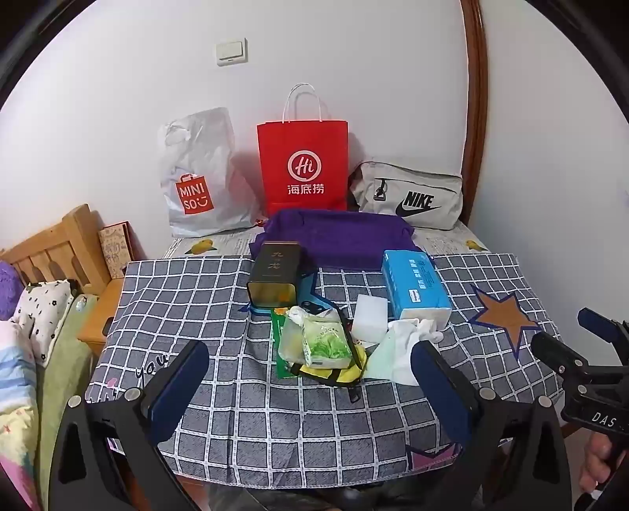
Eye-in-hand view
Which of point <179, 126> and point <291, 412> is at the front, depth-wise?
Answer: Point <291, 412>
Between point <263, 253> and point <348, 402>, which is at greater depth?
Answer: Point <263, 253>
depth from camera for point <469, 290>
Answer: 0.427 metres
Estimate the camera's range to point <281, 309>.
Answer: 0.393 metres
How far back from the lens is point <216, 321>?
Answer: 0.380 metres
